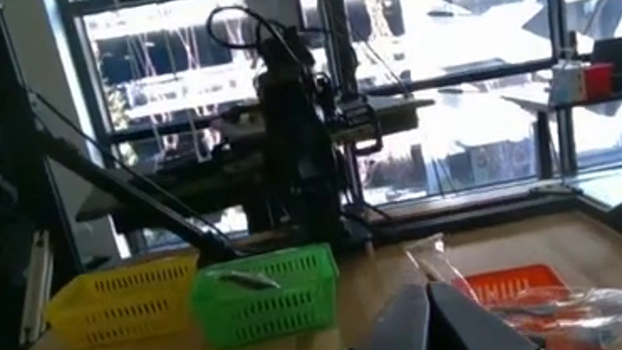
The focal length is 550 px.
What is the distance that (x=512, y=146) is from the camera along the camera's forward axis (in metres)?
3.520

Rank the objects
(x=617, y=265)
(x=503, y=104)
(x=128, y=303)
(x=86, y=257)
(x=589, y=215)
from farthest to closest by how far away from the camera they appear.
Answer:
(x=503, y=104)
(x=86, y=257)
(x=589, y=215)
(x=128, y=303)
(x=617, y=265)

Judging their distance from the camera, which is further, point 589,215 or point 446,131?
point 446,131

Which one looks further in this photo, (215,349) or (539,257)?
(539,257)

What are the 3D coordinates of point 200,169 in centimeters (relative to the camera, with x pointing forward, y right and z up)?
(121.2, -23.3, 0.9)

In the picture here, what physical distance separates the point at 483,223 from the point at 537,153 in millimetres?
2094

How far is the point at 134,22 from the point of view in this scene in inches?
142.66

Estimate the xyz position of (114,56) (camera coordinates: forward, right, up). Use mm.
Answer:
(3620, -1211, 740)

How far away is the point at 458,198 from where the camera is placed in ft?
2.893

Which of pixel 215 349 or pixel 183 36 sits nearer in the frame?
pixel 215 349

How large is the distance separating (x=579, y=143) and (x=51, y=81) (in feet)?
10.646

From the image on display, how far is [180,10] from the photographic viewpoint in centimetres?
361.6

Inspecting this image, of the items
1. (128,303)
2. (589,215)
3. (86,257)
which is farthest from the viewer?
(86,257)

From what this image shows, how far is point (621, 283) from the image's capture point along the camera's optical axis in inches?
20.17

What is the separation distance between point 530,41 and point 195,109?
7.437 feet

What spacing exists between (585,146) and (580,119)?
18.1cm

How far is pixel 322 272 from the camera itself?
2.103ft

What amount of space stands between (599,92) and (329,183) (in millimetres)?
1928

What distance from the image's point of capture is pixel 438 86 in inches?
141.61

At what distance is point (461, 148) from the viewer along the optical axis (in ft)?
11.586

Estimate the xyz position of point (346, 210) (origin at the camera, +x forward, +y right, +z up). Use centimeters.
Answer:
(80.1, 5.4, -5.2)

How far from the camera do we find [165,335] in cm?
62.3

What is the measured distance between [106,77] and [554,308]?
3.639 m
